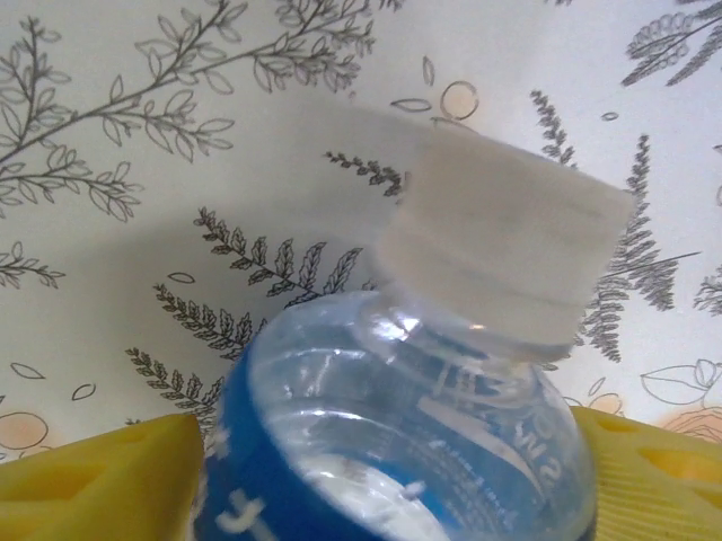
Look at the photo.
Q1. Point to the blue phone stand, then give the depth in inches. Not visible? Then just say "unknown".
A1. unknown

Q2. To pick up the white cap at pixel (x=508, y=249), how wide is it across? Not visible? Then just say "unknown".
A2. 1.5 inches

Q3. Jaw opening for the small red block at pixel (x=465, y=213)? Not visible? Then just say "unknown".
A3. unknown

